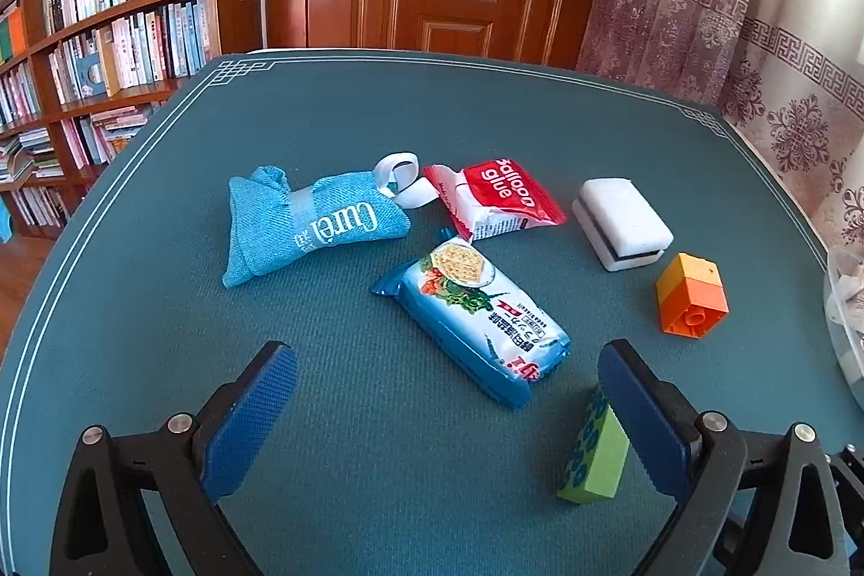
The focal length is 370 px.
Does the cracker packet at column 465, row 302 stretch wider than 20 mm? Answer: Yes
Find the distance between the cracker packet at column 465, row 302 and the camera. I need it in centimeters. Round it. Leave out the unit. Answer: 17
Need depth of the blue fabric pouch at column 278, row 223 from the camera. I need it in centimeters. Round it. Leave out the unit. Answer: 17
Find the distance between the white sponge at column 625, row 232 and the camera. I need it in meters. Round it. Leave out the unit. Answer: 0.20
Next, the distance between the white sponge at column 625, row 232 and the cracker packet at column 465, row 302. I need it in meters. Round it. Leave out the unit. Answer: 0.11
